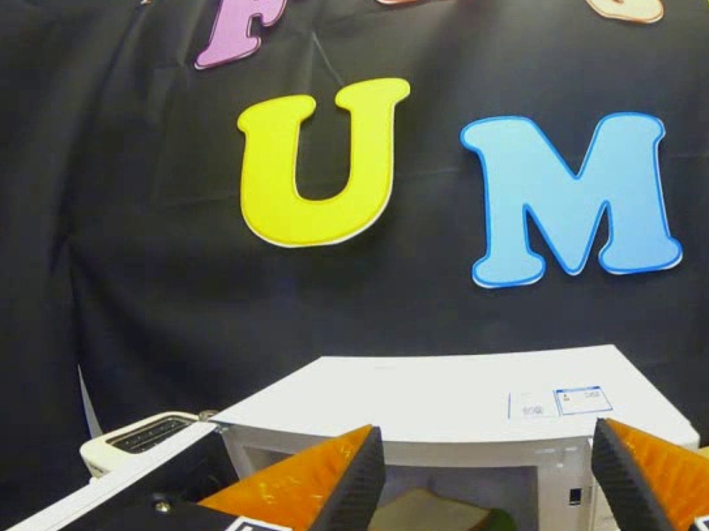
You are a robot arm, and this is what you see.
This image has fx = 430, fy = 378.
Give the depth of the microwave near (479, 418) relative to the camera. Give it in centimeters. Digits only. 29.9
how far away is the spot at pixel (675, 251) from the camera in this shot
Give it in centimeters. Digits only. 49.7
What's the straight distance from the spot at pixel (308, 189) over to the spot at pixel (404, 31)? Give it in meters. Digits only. 0.380
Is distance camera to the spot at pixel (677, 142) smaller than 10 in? no
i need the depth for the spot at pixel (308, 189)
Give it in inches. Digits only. 26.9
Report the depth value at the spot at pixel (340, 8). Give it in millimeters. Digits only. 719
